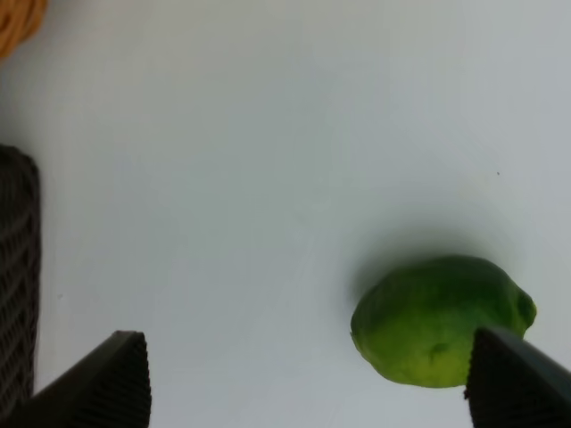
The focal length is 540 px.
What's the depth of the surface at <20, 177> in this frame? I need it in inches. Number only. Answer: 11.2
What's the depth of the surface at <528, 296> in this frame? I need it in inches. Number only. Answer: 10.7
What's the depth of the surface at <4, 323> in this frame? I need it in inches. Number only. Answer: 11.0
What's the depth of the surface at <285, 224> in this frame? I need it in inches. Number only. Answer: 12.1
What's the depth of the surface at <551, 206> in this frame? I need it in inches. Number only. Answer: 11.3
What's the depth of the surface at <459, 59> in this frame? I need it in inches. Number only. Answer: 10.5
